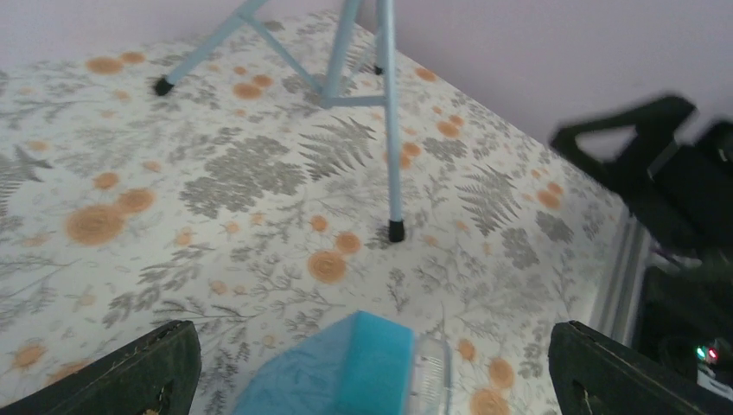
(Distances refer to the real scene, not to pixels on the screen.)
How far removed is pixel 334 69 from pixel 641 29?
49.7 centimetres

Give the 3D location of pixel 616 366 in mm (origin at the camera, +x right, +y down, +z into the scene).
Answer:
(47, 30, 69)

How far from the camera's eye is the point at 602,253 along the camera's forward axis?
0.536 metres

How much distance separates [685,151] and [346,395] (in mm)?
242

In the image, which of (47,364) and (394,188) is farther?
(394,188)

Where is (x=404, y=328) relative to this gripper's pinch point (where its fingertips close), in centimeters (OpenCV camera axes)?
(1.3, 1.4, 5.4)

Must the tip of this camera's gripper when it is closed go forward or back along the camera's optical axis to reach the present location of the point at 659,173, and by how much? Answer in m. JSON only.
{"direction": "forward", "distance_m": 0.139}

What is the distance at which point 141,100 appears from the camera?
46.8cm

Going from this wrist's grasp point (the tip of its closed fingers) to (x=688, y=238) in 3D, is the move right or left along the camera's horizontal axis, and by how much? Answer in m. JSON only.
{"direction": "right", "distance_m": 0.178}

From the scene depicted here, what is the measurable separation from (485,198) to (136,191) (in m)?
0.438

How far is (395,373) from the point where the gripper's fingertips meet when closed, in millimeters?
48

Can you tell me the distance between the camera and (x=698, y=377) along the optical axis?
430 millimetres

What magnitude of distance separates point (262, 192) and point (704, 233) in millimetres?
381

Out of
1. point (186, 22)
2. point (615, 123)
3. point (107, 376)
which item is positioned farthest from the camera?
point (186, 22)

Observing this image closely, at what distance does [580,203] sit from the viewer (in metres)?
0.606

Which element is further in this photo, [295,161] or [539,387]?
[295,161]

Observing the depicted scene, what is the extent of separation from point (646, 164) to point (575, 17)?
1.713ft

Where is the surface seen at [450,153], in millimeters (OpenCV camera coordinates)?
(130, -83, 589)

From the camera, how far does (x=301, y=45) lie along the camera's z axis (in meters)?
0.677

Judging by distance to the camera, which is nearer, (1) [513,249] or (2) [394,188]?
(2) [394,188]

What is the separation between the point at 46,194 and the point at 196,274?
165mm

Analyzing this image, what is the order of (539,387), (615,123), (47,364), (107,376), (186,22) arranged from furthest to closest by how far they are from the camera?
(186,22) → (539,387) → (47,364) → (615,123) → (107,376)

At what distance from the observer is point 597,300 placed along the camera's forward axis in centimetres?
47.1

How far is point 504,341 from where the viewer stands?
393 mm

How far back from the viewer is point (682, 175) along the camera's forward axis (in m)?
0.223

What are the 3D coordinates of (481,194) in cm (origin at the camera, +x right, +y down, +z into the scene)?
(16.5, -1.7, 54.3)

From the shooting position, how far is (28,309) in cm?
28.5
